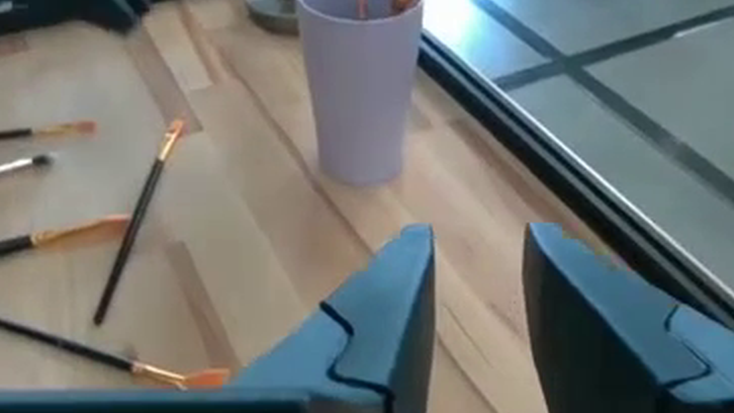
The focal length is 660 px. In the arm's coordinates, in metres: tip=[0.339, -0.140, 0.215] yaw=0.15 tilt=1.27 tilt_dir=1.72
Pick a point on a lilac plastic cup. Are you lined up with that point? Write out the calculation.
Lilac plastic cup: at (358, 51)
Where the gripper would land, going straight down: below the picture
Error right in the picture ~ -0.049 m
Error up in the picture ~ 0.249 m
Picture right, in the arm's axes = (cos(yaw), sin(yaw)) = (cos(0.15), sin(0.15)) = (0.989, 0.149)
Picture up, in the arm's axes = (-sin(yaw), cos(yaw)) = (-0.149, 0.989)
Move = error right * picture right + error up * picture up = -0.049 * (0.989, 0.149) + 0.249 * (-0.149, 0.989) = (-0.086, 0.239) m
Goal = tip + move = (0.339, -0.140) + (-0.086, 0.239) = (0.253, 0.099) m
Distance to move = sqrt((-0.086)**2 + 0.239**2) = 0.254 m
Lined up (within 0.02 m)? 0.254 >= 0.02, so no
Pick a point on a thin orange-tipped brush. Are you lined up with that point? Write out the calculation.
Thin orange-tipped brush: at (71, 128)
Where the gripper would land, going straight down: below the picture
Error right in the picture ~ -0.265 m
Error up in the picture ~ 0.300 m
Picture right, in the arm's axes = (cos(yaw), sin(yaw)) = (cos(0.15), sin(0.15)) = (0.989, 0.149)
Picture up, in the arm's axes = (-sin(yaw), cos(yaw)) = (-0.149, 0.989)
Move = error right * picture right + error up * picture up = -0.265 * (0.989, 0.149) + 0.300 * (-0.149, 0.989) = (-0.307, 0.257) m
Goal = tip + move = (0.339, -0.140) + (-0.307, 0.257) = (0.032, 0.117) m
Distance to move = sqrt((-0.307)**2 + 0.257**2) = 0.400 m
Lined up (within 0.02 m)? 0.400 >= 0.02, so no
